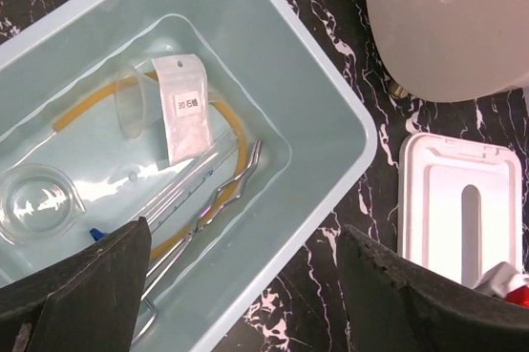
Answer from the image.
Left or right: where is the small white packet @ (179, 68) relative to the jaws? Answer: left
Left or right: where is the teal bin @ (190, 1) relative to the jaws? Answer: left
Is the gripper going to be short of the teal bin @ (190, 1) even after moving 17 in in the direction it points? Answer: no
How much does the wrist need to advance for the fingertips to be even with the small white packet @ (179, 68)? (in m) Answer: 0.230
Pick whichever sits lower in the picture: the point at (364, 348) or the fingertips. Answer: the point at (364, 348)
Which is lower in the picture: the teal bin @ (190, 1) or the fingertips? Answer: the fingertips
